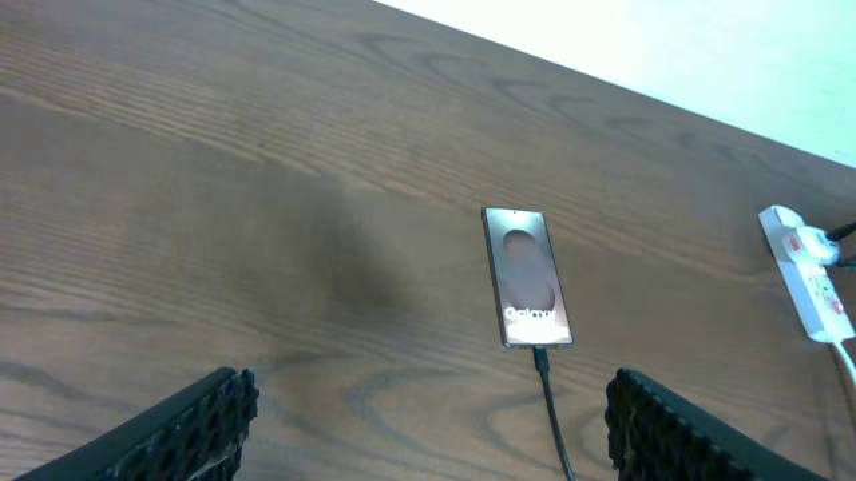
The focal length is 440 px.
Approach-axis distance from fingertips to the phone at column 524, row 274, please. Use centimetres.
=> roughly 34.0cm
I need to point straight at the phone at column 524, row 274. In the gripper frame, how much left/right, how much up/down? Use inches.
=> 4.0in right, 6.7in down
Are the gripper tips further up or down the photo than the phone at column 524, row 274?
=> down
